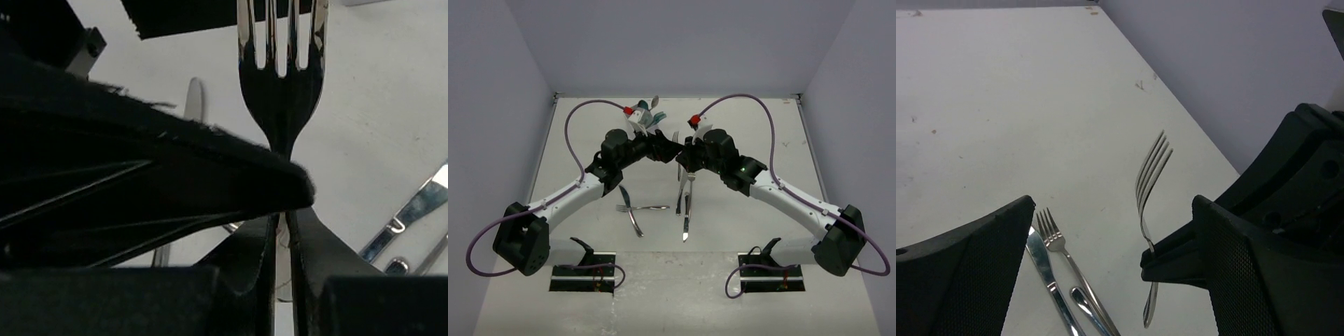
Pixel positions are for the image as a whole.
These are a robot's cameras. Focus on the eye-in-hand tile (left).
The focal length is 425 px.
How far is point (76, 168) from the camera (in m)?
0.089
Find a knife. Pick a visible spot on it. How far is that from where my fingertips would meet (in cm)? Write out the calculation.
Where the fingertips would meet: pixel (284, 183), depth: about 14.9 cm
Knife: pixel (433, 188), depth: about 33.6 cm
Ahead = object depth - fingertip depth = 33.6 - 14.9 = 18.7 cm
Right of the fingertips: about 11.6 cm
Down from the fingertips: about 2.7 cm
Distance = sqrt(ahead^2 + right^2 + down^2) = sqrt(18.7^2 + 11.6^2 + 2.7^2) = 22.2 cm
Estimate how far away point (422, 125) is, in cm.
35.1
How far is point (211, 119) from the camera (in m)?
0.421
